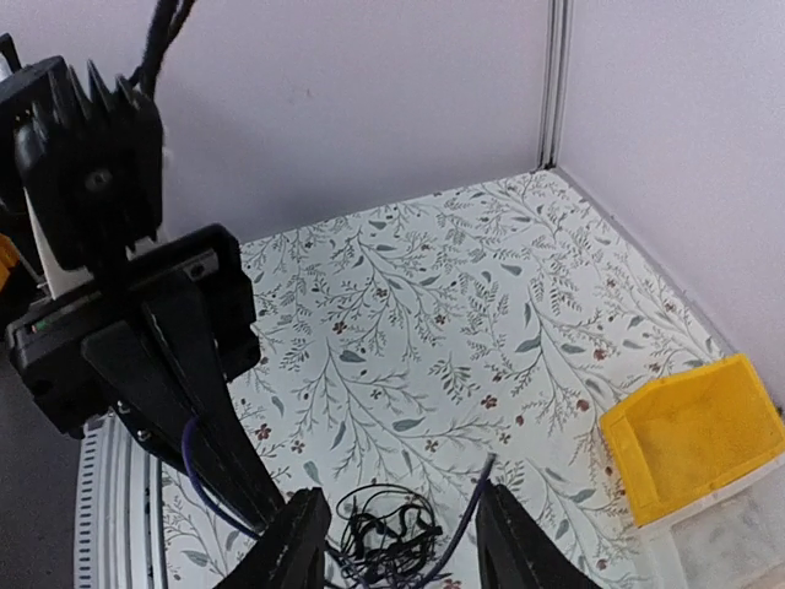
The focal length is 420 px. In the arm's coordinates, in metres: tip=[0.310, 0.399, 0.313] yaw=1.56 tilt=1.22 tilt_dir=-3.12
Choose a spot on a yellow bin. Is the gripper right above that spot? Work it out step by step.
Yellow bin: pixel (696, 430)
Going straight down, the gripper lands: below the picture
Offset right in the picture ≈ 0.305 m
Offset up in the picture ≈ 0.113 m
Picture right, in the arm's axes = (cos(yaw), sin(yaw)) = (cos(1.56), sin(1.56)) = (0.011, 1.000)
Picture up, in the arm's axes = (-sin(yaw), cos(yaw)) = (-1.000, 0.011)
Move = offset right · picture right + offset up · picture up = 0.305 · (0.011, 1.000) + 0.113 · (-1.000, 0.011) = (-0.110, 0.306) m
New position = tip + move = (0.310, 0.399) + (-0.110, 0.306) = (0.200, 0.705) m
Length of the move = √((-0.110)² + 0.306²) = 0.325 m
Lined up (within 0.02 m)? 0.325 ≥ 0.02, so no
